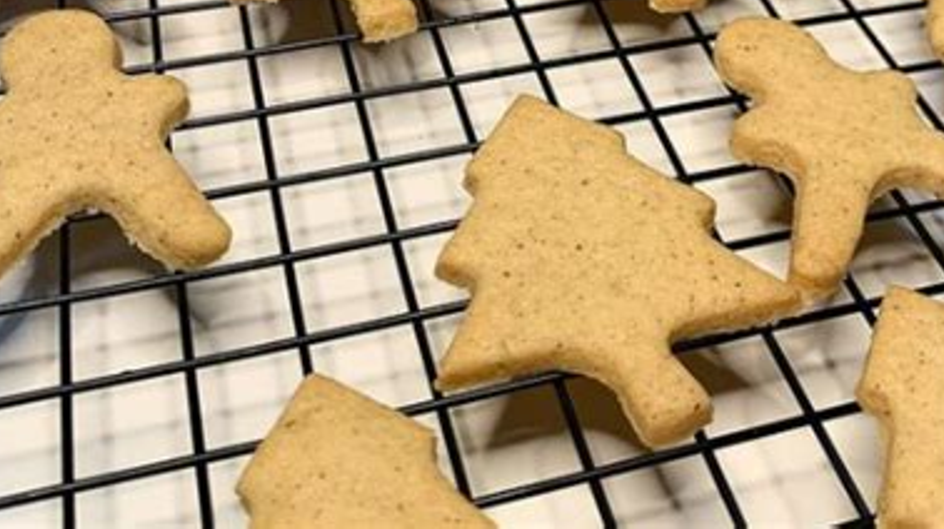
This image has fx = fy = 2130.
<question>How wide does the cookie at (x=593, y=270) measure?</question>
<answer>6.7 centimeters</answer>
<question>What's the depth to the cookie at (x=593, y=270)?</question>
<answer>42.5 centimeters</answer>
